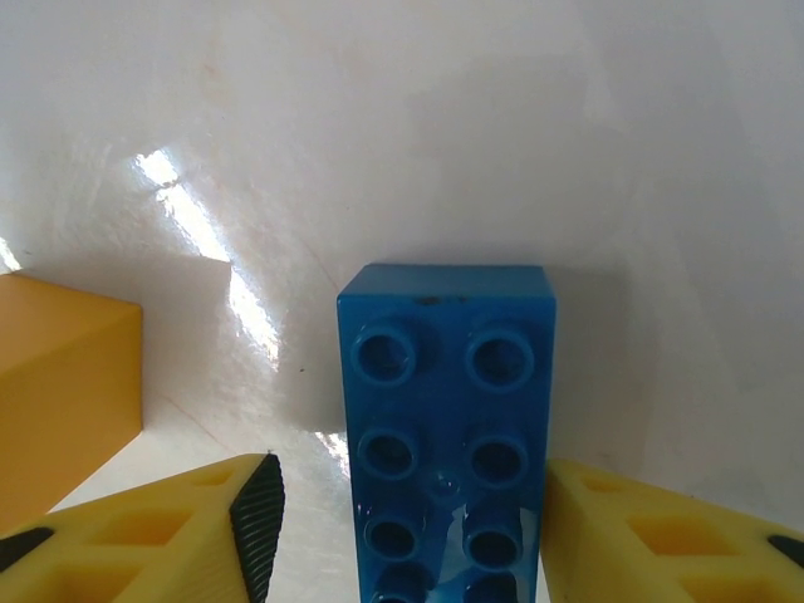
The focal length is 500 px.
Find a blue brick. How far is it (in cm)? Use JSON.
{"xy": [447, 344], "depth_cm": 7.4}
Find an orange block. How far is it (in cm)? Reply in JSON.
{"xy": [70, 344], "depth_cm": 8.4}
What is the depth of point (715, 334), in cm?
8.3
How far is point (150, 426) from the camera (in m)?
0.11
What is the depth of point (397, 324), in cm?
7.3
